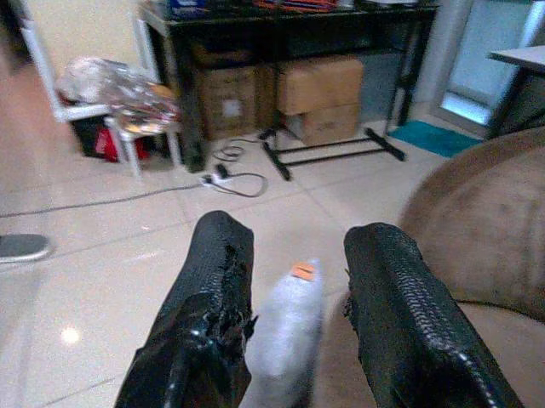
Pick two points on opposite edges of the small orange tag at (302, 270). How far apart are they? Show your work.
Physical span ≈ 4.8 cm
Endpoints: (292, 267), (313, 274)
Span in the image = √((313 - 292)² + (274 - 267)²) = 22 px
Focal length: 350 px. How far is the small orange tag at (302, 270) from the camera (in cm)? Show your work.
Depth = focal length · physical span / span in the image = 350 · 4.8 / 22 = 76.4 cm
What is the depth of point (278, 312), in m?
0.649
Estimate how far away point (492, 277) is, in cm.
61.5
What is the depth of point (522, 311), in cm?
63.3
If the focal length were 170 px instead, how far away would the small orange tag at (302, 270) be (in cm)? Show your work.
Depth = focal length · physical span / span in the image = 170 · 4.8 / 22 = 37.1 cm
